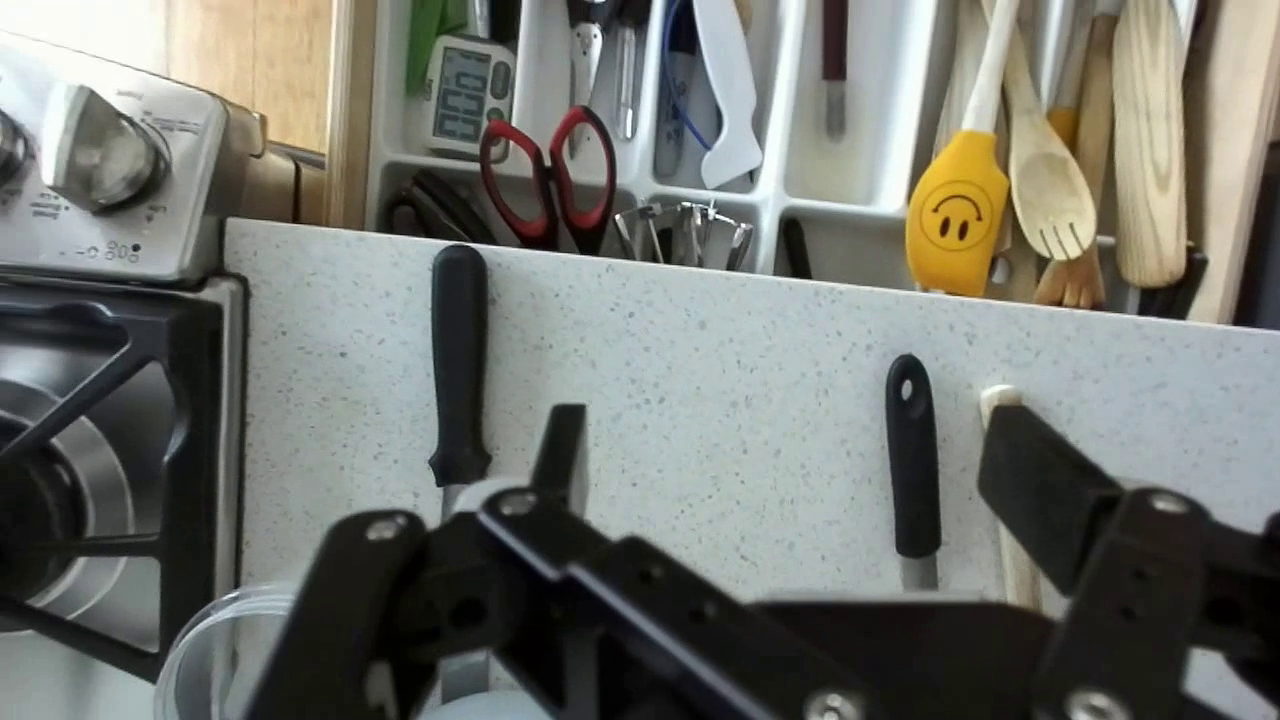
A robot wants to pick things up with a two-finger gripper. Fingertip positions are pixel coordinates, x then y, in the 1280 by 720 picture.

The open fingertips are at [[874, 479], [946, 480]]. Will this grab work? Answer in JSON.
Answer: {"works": true}

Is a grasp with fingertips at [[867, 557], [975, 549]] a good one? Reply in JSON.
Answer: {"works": false, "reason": "slips"}

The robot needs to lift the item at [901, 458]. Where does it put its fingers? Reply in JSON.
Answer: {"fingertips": [[871, 478], [947, 468]]}

